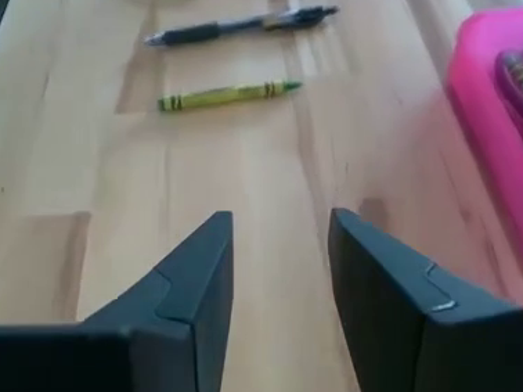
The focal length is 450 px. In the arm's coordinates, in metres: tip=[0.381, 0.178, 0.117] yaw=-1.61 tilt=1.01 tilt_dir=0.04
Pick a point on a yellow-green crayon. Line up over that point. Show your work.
Yellow-green crayon: pixel (226, 94)
Where the gripper would land: (291, 351)
Error right in the picture ≈ -0.030 m
Error up in the picture ≈ 0.151 m
Picture right, in the arm's axes = (cos(yaw), sin(yaw)) = (cos(-1.61), sin(-1.61)) = (-0.039, -0.999)
Picture up, in the arm's axes = (-sin(yaw), cos(yaw)) = (0.999, -0.039)
Move = error right · picture right + error up · picture up = -0.030 · (-0.039, -0.999) + 0.151 · (0.999, -0.039) = (0.152, 0.024) m
Goal = tip + move = (0.381, 0.178) + (0.152, 0.024) = (0.533, 0.202) m
Length of the move = √(0.152² + 0.024²) = 0.154 m
Lined up before moving (within 0.02 m)? 0.154 ≥ 0.02, so no
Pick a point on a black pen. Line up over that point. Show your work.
Black pen: pixel (298, 18)
Where the gripper would land: (291, 351)
Error right in the picture ≈ 0.020 m
Error up in the picture ≈ 0.221 m
Picture right, in the arm's axes = (cos(yaw), sin(yaw)) = (cos(-1.61), sin(-1.61)) = (-0.039, -0.999)
Picture up, in the arm's axes = (-sin(yaw), cos(yaw)) = (0.999, -0.039)
Move = error right · picture right + error up · picture up = 0.020 · (-0.039, -0.999) + 0.221 · (0.999, -0.039) = (0.220, -0.029) m
Goal = tip + move = (0.381, 0.178) + (0.220, -0.029) = (0.601, 0.149) m
Length of the move = √(0.220² + (-0.029)²) = 0.222 m
Lined up before moving (within 0.02 m)? 0.222 ≥ 0.02, so no
